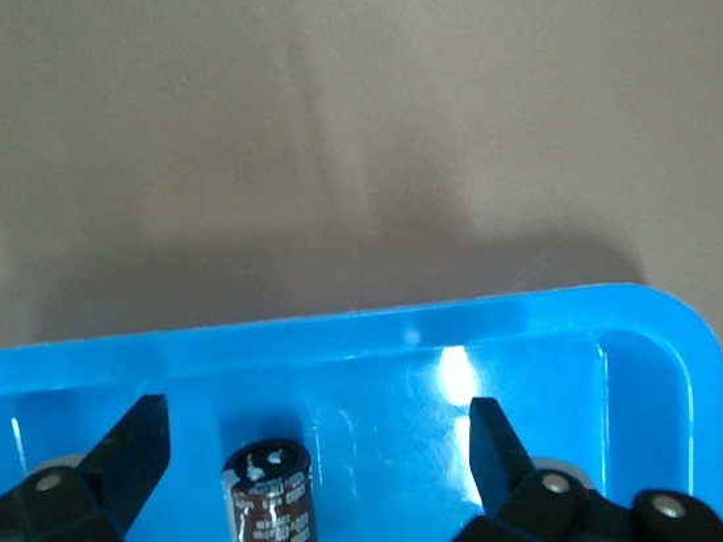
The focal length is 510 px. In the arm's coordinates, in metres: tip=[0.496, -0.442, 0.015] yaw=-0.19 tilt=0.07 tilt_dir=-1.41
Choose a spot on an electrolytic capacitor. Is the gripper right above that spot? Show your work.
Electrolytic capacitor: pixel (270, 497)
Spot straight below the gripper: (321, 394)
Offset right in the image ≈ -0.016 m
Offset up in the image ≈ -0.020 m
Image right, in the arm's axes = (cos(yaw), sin(yaw)) = (cos(-0.19), sin(-0.19)) = (0.982, -0.189)
Image up, in the arm's axes = (-sin(yaw), cos(yaw)) = (0.189, 0.982)
Move = offset right × image right + offset up × image up = -0.016 × (0.982, -0.189) + (-0.020) × (0.189, 0.982) = (-0.019, -0.017) m
New position = tip + move = (0.496, -0.442) + (-0.019, -0.017) = (0.477, -0.459) m
Distance to move = √((-0.019)² + (-0.017)²) = 0.025 m
Lined up (within 0.02 m)? 0.025 ≥ 0.02, so no
